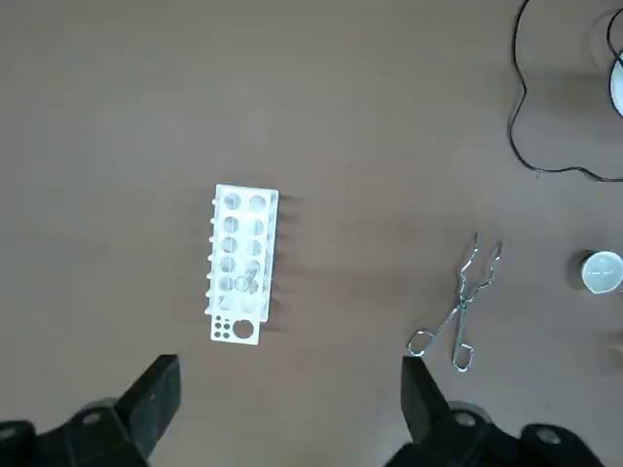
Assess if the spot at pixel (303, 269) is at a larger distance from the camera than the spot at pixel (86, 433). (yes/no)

yes

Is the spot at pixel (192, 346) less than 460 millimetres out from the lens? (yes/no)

no

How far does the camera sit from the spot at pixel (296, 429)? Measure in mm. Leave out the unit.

670

